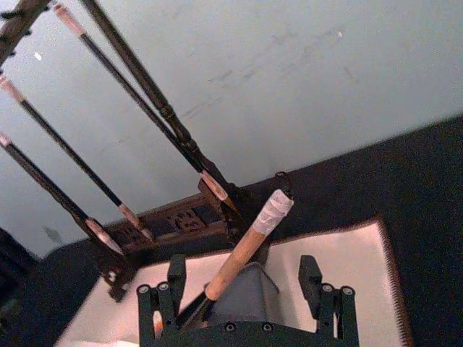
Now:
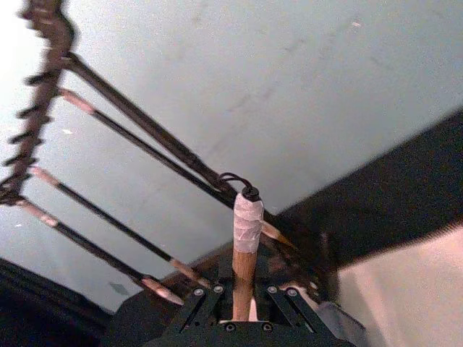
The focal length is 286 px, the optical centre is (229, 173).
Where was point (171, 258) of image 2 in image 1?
[121, 203]
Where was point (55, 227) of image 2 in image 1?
[5, 147]
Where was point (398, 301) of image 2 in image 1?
hidden
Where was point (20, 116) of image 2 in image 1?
[3, 17]
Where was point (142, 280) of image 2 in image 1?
[85, 221]
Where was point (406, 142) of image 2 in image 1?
[354, 151]
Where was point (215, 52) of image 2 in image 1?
[211, 20]
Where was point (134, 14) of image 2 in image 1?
out of view
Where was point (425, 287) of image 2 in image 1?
[335, 264]
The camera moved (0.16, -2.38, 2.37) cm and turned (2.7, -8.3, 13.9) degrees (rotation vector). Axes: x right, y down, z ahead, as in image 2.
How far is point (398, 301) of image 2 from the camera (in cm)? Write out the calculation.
In image 1: hidden, so can't triangulate
Depth by eye ≈ 24.2 cm
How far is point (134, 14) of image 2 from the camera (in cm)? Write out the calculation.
In image 1: out of view, so can't triangulate
Depth by eye ≈ 34.1 cm
